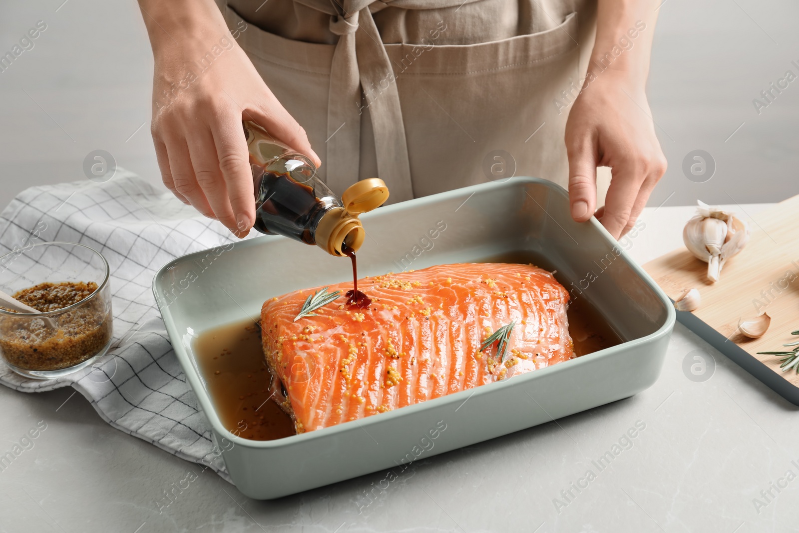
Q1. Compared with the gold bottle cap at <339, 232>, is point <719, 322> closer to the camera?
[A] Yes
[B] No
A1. [B]

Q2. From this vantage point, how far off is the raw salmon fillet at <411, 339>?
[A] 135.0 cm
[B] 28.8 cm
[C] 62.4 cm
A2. [C]

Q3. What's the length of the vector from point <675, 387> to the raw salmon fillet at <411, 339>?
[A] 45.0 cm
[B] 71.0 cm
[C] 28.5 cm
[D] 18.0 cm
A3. [D]

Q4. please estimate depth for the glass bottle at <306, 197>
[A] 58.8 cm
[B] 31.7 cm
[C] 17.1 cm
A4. [A]

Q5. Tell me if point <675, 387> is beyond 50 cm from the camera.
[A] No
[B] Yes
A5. [B]

